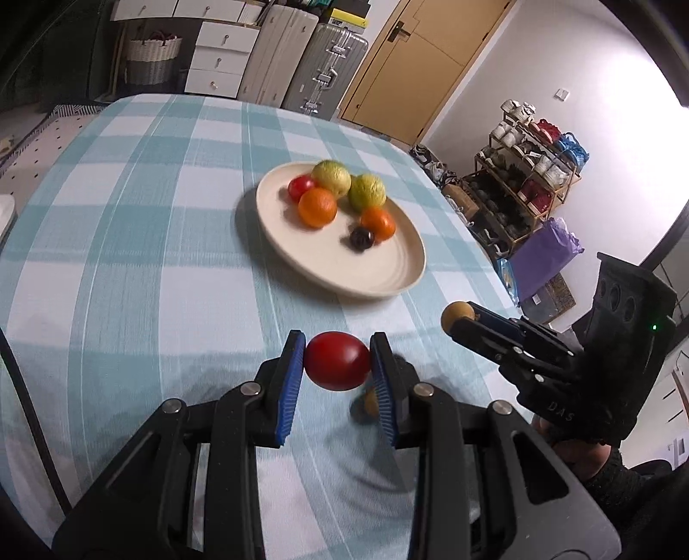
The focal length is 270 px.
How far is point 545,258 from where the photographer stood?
117.4 cm

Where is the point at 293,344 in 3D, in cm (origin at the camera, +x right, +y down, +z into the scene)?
(-1.9, 3.2, 11.1)

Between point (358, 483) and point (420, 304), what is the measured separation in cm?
19.5

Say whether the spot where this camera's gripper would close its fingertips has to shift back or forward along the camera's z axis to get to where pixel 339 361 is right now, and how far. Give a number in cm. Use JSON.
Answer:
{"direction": "back", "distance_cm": 1.9}

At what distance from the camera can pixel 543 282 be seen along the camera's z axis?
1244 mm

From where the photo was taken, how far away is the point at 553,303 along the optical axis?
4.072 ft

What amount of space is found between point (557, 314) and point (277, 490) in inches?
70.38

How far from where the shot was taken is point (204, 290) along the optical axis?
18.4 centimetres

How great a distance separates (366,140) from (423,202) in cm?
21.5

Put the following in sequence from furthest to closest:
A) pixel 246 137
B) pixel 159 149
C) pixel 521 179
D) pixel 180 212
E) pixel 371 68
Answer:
pixel 371 68, pixel 521 179, pixel 246 137, pixel 159 149, pixel 180 212

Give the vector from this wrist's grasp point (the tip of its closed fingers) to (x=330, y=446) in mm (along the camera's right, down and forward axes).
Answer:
(-5, 85, 22)

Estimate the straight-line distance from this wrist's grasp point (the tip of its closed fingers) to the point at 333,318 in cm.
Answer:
9.1

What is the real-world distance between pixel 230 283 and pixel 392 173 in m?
0.39

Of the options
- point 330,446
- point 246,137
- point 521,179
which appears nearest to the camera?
point 330,446

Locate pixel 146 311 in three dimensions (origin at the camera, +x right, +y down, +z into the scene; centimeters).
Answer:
(-13.6, 2.9, 15.1)

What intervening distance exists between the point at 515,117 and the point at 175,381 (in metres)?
2.03

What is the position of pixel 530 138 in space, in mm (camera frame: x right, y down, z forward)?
(1306, -888, 1279)

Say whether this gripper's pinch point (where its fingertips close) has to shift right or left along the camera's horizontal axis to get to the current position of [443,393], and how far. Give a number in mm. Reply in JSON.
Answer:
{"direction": "right", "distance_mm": 35}

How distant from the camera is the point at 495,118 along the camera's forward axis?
5.581 ft

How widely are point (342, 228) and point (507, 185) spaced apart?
163.7 centimetres

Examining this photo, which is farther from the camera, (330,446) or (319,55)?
(319,55)

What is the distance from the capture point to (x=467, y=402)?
0.22 metres

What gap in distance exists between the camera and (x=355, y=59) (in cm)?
123.5

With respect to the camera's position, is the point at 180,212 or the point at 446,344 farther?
the point at 446,344

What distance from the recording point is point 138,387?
11.9 centimetres

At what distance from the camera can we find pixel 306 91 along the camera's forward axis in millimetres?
1357

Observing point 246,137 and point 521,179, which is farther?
point 521,179
